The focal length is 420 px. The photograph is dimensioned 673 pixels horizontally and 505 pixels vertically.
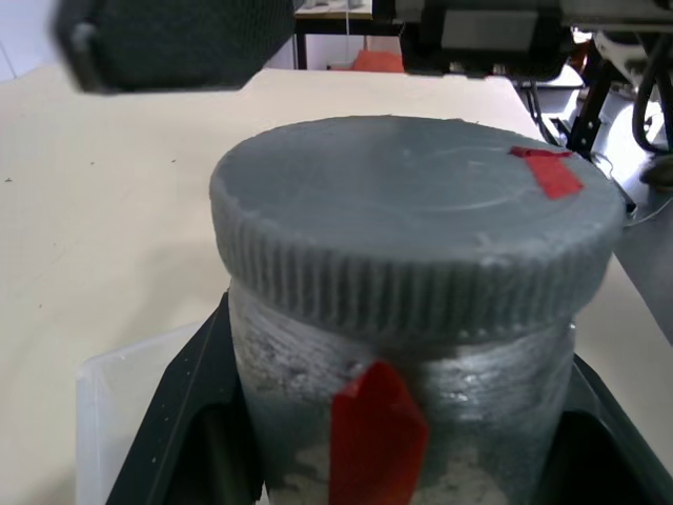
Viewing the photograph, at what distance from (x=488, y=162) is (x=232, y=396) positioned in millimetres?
51

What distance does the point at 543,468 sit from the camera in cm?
6.4

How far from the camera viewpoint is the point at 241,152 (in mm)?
65

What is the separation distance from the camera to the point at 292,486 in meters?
0.062

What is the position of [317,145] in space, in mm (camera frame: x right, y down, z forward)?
(-3, -17, 66)

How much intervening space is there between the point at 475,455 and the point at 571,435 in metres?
0.017

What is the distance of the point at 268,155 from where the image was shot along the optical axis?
2.50 inches

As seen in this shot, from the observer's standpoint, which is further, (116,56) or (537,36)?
(537,36)

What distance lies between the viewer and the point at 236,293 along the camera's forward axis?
60mm

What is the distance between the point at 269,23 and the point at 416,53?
0.170 feet

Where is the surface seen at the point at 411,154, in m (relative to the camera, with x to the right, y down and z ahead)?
(0.012, -0.015, 0.063)

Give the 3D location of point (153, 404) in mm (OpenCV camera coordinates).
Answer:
(-27, 22, 61)

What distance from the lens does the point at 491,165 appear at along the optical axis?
0.061 metres

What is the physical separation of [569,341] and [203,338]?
0.058m

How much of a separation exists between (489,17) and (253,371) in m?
0.092

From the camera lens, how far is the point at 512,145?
0.220 ft

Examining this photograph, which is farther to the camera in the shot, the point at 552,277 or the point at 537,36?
the point at 537,36

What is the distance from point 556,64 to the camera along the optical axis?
0.098 m

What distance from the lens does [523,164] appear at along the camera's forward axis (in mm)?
62
